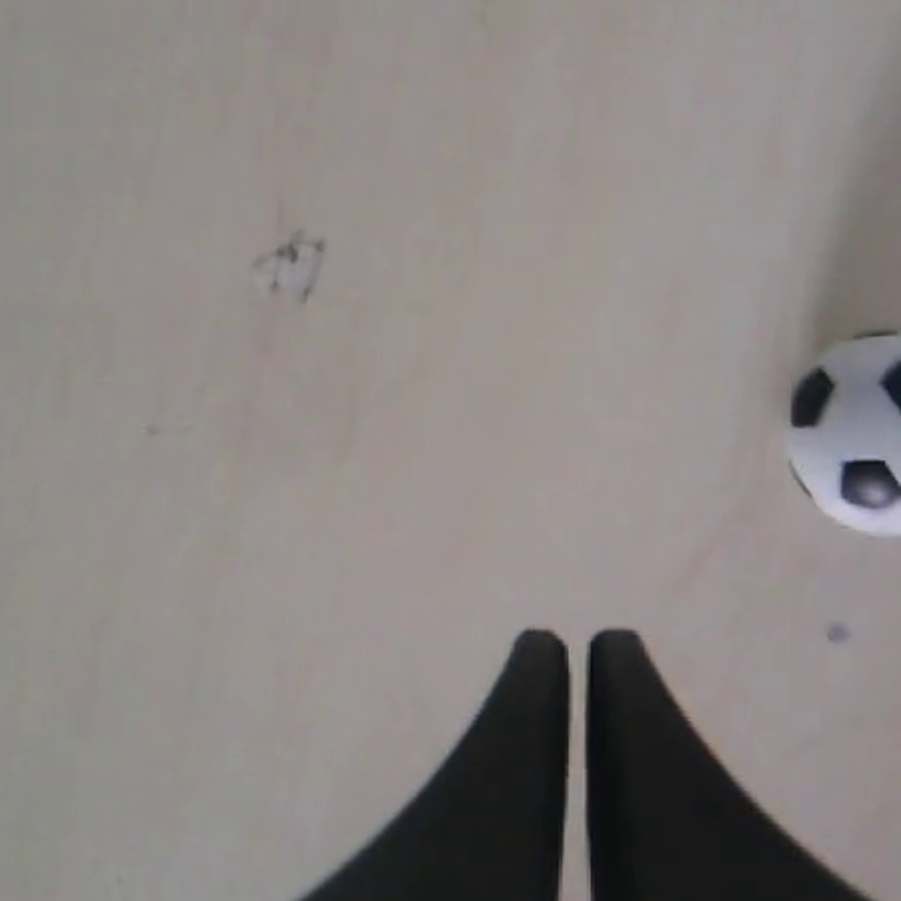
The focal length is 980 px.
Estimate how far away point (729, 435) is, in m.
0.191
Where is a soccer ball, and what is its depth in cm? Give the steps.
Location: (893, 431)
Endpoints: (890, 333), (890, 535)
Apparent size = 535 - 333 = 202 px
Physical size ≈ 3.4 cm
Distance = focal length · physical size / apparent size = 980 · 3.4 / 202 = 16.5 cm
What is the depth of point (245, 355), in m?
0.175
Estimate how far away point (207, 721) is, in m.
0.183
